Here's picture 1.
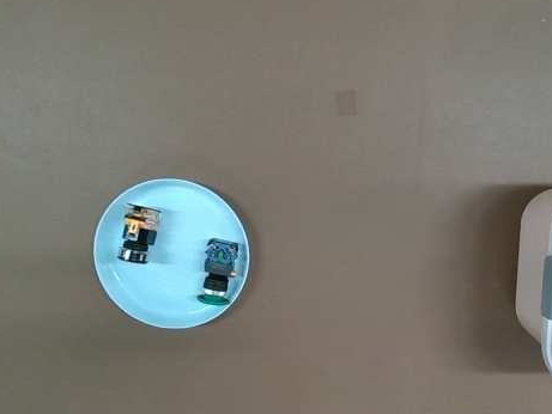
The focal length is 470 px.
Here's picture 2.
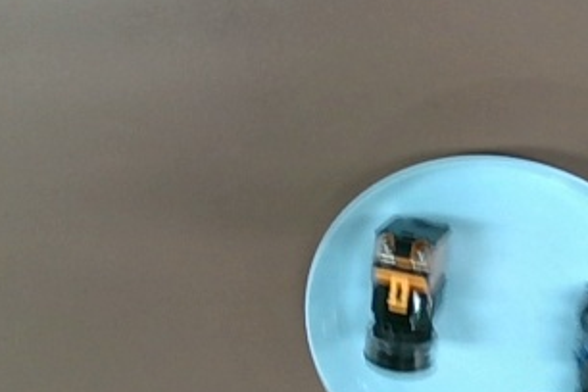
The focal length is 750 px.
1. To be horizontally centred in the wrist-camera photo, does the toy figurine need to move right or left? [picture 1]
Right.
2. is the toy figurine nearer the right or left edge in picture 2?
Right.
